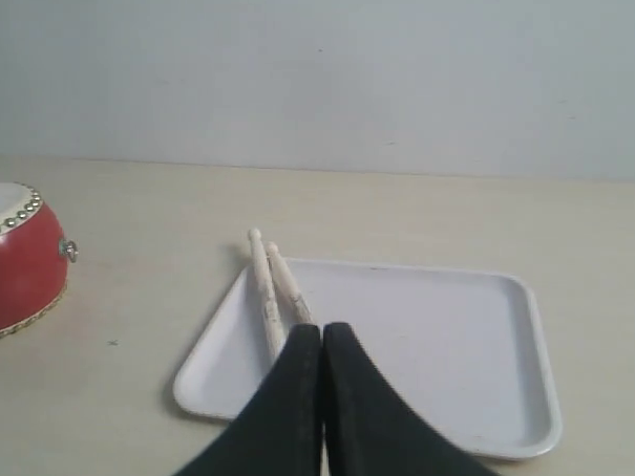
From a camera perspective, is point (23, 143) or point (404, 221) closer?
point (404, 221)

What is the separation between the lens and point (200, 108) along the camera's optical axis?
74.4 centimetres

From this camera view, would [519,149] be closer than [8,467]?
No

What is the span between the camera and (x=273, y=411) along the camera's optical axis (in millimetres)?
81

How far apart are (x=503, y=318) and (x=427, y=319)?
61 mm

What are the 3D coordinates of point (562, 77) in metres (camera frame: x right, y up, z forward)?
(0.277, 0.183, 0.587)

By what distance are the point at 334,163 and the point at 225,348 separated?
0.381 meters

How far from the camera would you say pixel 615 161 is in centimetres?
62.5

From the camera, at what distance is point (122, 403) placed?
379 millimetres

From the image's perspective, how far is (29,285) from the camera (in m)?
0.450

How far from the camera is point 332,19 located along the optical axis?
62.3cm

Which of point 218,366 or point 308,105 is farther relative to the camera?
point 308,105

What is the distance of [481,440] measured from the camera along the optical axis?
33.3 centimetres

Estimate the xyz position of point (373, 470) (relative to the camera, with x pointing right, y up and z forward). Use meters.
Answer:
(0.007, -0.028, 0.065)

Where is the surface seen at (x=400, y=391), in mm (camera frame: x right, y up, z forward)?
(59, -109, 373)

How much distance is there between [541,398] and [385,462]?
32.9 cm

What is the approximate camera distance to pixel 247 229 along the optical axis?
23.79 inches

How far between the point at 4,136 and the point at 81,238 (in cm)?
41.7

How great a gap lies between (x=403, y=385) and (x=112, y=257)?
0.351 meters

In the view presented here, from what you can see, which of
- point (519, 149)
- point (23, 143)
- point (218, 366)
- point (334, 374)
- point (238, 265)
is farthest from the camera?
point (23, 143)

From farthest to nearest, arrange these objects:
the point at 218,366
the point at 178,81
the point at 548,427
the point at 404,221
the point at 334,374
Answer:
the point at 178,81, the point at 404,221, the point at 218,366, the point at 548,427, the point at 334,374

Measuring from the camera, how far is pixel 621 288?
1.525 feet

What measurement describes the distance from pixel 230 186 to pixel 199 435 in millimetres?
422
